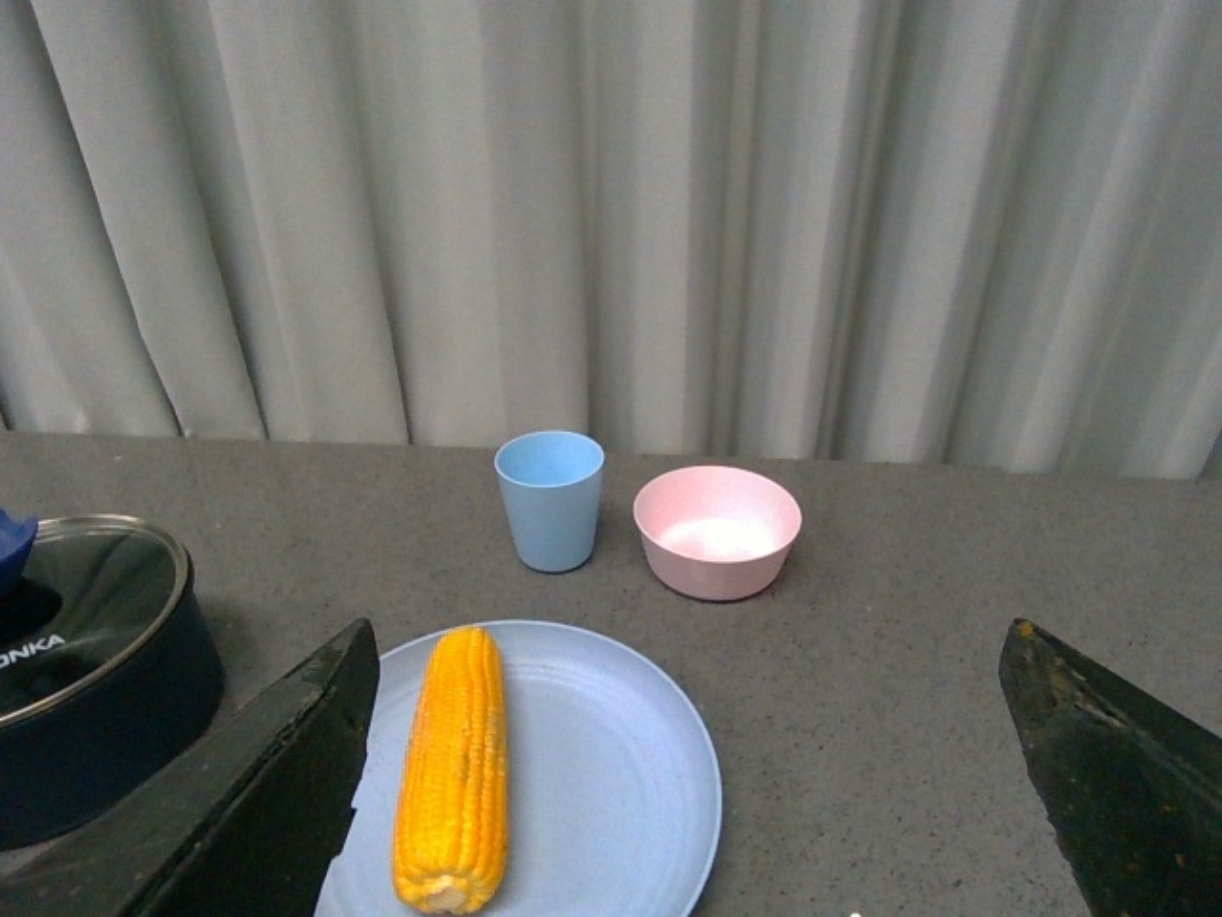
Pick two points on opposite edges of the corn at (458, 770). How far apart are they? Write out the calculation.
Real size ≈ 4.9 cm
Edge pixels: (405, 770), (508, 770)
Apparent size = 508 - 405 = 103 px
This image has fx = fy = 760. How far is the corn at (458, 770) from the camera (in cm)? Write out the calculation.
Distance from the camera = focal length × real size / apparent size = 760 × 4.9 / 103 = 36.2 cm
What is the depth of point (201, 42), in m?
0.58
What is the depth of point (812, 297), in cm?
64.5
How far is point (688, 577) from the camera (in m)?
0.52
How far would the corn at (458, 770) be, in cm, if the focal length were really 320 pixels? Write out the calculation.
Distance from the camera = focal length × real size / apparent size = 320 × 4.9 / 103 = 15.2 cm
